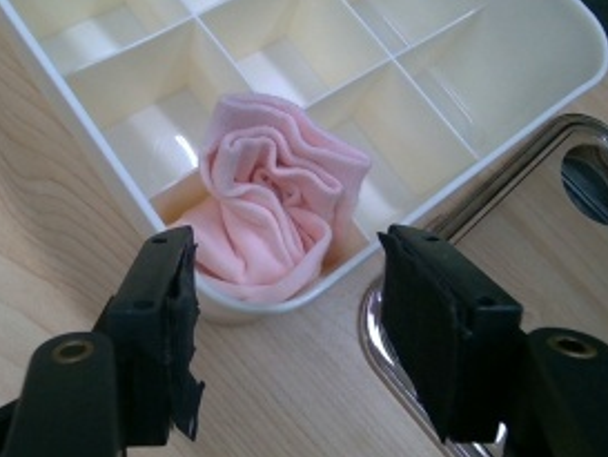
From where this photo was taken, how far away is pixel (379, 348)? Use a full sentence.
Answer:
In this image, the depth of pixel (379, 348) is roughly 222 mm.
Tell me how far into the scene the white compartment tray near (580, 47) sits, measured from the camera. Use a full sentence.
Answer:
The white compartment tray near (580, 47) sits 215 mm from the camera.
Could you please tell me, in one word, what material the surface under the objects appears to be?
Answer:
Wood.
Tell which is farther away: pixel (239, 442) or pixel (223, 166). Use a full sentence.
Answer:
Depth comparison of pixel (239, 442) and pixel (223, 166): the farther is pixel (239, 442).
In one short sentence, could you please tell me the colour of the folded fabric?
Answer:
The folded fabric is pink.
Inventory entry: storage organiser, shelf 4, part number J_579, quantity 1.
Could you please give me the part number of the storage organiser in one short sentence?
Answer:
The part number of the storage organiser is J_579.
Depth to pixel (14, 235), please. Use a full sentence.
Answer:
From where the picture was taken, pixel (14, 235) is about 193 mm away.
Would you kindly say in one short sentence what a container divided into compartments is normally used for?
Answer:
It is normally used for storing small items and keeping them sorted.
